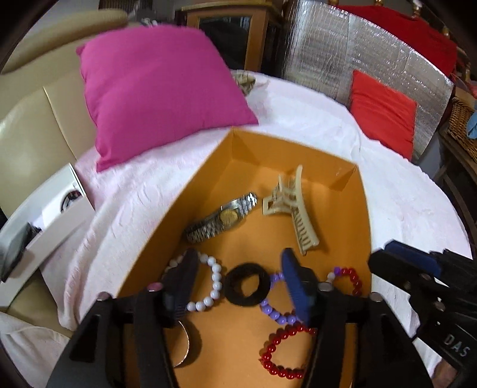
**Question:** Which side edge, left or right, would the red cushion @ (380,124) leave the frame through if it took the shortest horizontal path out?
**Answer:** right

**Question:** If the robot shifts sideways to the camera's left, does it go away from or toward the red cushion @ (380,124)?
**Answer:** away from

